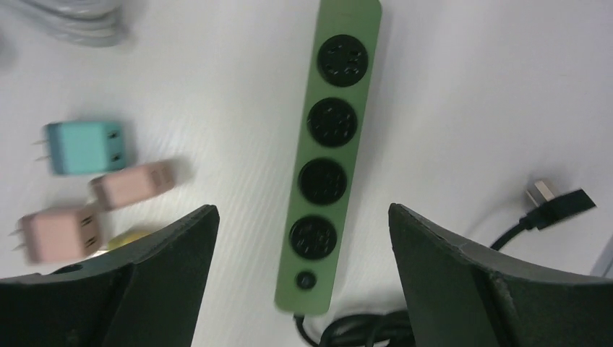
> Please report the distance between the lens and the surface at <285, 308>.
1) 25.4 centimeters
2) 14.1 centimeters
1
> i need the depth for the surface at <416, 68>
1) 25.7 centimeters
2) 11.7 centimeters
1
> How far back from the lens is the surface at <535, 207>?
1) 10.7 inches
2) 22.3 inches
1
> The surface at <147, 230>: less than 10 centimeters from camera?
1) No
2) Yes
1
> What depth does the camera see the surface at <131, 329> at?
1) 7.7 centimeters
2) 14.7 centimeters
1
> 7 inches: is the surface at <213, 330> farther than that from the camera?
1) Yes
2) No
1
